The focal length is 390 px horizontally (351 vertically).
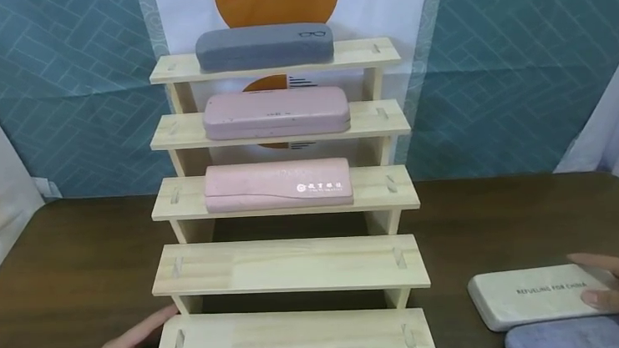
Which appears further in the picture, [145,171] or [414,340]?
[145,171]

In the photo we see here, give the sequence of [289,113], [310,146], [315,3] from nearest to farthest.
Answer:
[289,113], [315,3], [310,146]

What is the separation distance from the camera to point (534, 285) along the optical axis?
1.698ft

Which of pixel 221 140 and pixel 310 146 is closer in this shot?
pixel 221 140

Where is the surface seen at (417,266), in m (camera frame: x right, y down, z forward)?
(0.114, 0.109, 0.452)

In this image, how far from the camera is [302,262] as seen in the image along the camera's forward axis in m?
0.458

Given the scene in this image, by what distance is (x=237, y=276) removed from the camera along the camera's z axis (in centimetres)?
44.3

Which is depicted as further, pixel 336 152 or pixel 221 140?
pixel 336 152

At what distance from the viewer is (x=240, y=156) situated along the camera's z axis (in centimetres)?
64.3

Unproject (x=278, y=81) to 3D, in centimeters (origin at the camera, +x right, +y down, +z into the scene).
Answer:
(-4.5, -14.9, 56.0)

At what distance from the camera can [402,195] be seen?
453mm

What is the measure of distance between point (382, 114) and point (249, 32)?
189mm

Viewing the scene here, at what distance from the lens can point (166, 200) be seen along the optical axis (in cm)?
45.1

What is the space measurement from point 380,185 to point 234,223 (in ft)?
0.900

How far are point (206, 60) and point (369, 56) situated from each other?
7.53 inches

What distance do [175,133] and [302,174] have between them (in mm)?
161

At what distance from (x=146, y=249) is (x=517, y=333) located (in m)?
0.490

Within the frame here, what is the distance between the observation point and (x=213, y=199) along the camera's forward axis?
1.401 ft

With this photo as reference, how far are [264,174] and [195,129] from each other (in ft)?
0.352

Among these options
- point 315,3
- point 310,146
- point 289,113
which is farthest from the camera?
point 310,146

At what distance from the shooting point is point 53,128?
0.548 m

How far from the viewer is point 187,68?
47.0 cm

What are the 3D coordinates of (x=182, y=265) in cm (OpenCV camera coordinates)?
(-14.7, 11.8, 45.3)
